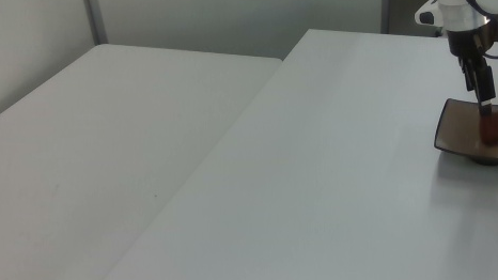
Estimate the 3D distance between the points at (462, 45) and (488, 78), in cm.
7.3
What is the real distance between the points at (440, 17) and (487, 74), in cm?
12.6
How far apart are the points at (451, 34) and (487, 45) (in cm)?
6.5
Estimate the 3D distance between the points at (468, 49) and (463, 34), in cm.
2.8
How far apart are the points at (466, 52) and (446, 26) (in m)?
0.060
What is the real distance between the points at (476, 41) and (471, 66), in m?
0.049
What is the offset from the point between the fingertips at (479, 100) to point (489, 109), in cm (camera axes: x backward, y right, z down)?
5.3, 0.2, 2.4
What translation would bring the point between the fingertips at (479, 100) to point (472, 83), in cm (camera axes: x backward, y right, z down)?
6.8, -3.3, -1.9
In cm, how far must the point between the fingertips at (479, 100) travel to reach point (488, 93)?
8.7
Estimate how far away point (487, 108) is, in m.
1.173
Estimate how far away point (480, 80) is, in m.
1.122
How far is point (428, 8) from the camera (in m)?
1.133
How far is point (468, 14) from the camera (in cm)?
107.3
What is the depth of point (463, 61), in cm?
118.3
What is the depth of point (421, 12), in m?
1.141
